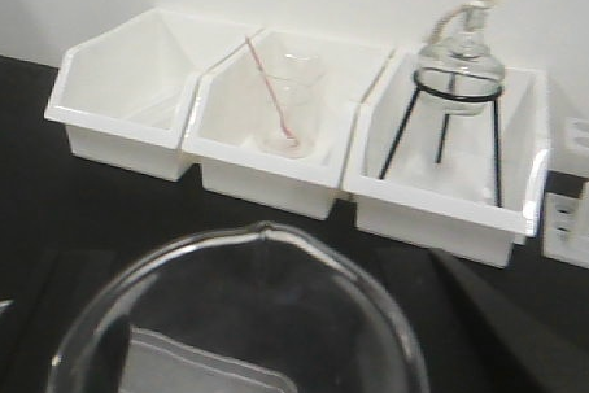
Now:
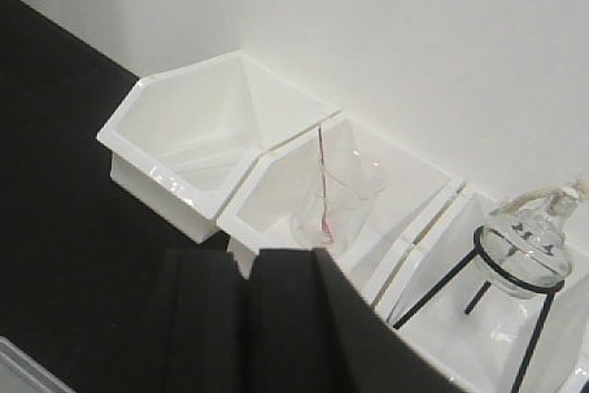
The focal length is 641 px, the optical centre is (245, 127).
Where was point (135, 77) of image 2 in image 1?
hidden
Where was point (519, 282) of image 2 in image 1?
[464, 98]
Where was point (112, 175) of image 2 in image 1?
[74, 152]
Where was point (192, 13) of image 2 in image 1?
out of view
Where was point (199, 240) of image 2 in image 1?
[174, 178]
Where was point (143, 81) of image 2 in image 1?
[70, 52]
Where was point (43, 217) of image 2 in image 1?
[18, 202]
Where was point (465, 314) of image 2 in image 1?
[437, 164]
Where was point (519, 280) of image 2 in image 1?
[464, 97]
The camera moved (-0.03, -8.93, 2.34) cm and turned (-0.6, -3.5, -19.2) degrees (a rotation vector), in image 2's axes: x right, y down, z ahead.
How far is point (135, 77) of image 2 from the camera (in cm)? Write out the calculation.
Same point in image 1: hidden, so can't triangulate
Depth ≈ 92.7 cm
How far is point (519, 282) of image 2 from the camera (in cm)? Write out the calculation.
Same point in image 1: (464, 98)
Lens distortion: small
With the camera's turn undone = (464, 98) rotated by (0.6, 3.5, 19.2) degrees = (506, 173)
Shift in y = 173 - 282 = -109 px
Pixels from centre = 173 - 127 = 46 px
Depth = (focal length · move down - pixels from centre · move ahead) / shift = (641 · (-8.93) - 46 · 2.34) / (-109) = (-5724.13 - 107.64) / (-109) = -5831.77 / (-109) = 53.5 cm
